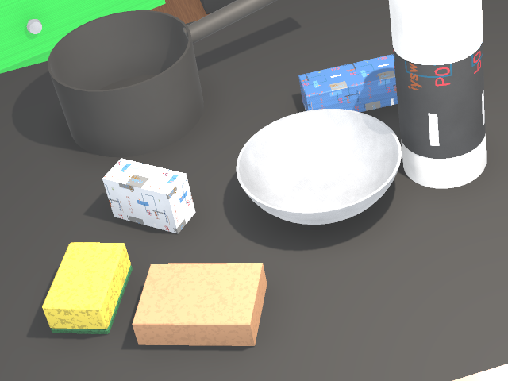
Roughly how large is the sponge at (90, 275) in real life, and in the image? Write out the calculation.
Real span: about 9.7 cm
Endpoints: (70, 333), (103, 243)
Apparent span = sqrt((103 - 70)^2 + (333 - 243)^2) = 96 px
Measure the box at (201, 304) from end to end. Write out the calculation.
Real span: about 11.7 cm
Endpoints: (138, 304), (262, 304)
Apparent span = 262 - 138 = 124 px
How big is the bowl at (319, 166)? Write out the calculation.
Real span: about 16.8 cm
Endpoints: (236, 166), (398, 166)
Apparent span = 398 - 236 = 162 px
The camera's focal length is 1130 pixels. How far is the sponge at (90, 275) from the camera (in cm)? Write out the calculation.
Distance from the camera = focal length * real span / apparent span = 1130 * 9.7 / 96 = 114.2 cm
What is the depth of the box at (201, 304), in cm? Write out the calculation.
Distance from the camera = focal length * real span / apparent span = 1130 * 11.7 / 124 = 106.6 cm
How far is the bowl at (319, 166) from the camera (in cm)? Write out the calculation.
Distance from the camera = focal length * real span / apparent span = 1130 * 16.8 / 162 = 117.2 cm
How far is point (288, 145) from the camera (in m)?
1.23
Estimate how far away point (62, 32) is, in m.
2.10
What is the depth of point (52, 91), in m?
1.44
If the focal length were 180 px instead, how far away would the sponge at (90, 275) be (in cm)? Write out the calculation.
Distance from the camera = focal length * real span / apparent span = 180 * 9.7 / 96 = 18.2 cm
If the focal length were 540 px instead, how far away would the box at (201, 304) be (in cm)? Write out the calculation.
Distance from the camera = focal length * real span / apparent span = 540 * 11.7 / 124 = 51.0 cm
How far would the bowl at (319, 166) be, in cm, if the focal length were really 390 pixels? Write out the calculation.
Distance from the camera = focal length * real span / apparent span = 390 * 16.8 / 162 = 40.4 cm
